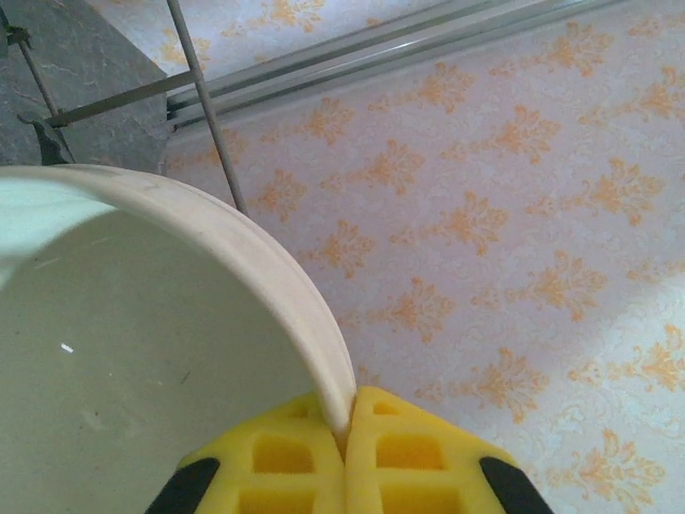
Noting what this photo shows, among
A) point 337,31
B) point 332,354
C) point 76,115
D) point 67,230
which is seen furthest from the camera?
point 337,31

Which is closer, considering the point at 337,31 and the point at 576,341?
the point at 576,341

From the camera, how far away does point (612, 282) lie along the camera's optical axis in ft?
1.107

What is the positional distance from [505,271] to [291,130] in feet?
0.875

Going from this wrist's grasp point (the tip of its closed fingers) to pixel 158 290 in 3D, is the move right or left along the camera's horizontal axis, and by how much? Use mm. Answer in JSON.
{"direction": "left", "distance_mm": 55}

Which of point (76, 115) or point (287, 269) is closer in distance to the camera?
point (287, 269)

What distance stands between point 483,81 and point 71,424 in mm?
416

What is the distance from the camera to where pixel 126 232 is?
0.112m

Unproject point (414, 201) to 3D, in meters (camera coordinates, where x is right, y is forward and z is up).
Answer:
(0.065, 0.401, 0.049)

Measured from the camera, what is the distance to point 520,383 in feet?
1.118

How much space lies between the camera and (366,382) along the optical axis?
0.377 metres

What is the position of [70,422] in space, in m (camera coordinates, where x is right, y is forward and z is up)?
(-0.084, 0.126, -0.051)

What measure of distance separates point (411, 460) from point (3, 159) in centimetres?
30.9

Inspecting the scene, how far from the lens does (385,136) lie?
42.3 cm

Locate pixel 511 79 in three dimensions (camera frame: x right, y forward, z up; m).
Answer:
(0.157, 0.398, 0.166)

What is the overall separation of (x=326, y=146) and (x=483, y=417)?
29.8 cm

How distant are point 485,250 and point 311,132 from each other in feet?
0.719

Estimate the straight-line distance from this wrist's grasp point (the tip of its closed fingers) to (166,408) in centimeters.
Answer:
7.2

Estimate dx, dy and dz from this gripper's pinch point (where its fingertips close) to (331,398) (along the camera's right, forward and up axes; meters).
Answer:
(-0.003, -0.021, 0.010)

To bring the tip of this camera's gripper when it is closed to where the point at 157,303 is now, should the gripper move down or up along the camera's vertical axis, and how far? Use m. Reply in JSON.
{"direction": "up", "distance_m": 0.020}

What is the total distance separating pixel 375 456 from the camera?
64 mm

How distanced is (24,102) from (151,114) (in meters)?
0.135

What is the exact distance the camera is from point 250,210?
451 mm

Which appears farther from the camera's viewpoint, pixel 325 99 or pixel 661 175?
pixel 325 99

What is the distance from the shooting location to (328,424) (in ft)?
0.241

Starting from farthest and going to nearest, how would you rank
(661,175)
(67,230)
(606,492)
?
(661,175) → (606,492) → (67,230)

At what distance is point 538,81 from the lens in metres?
0.390
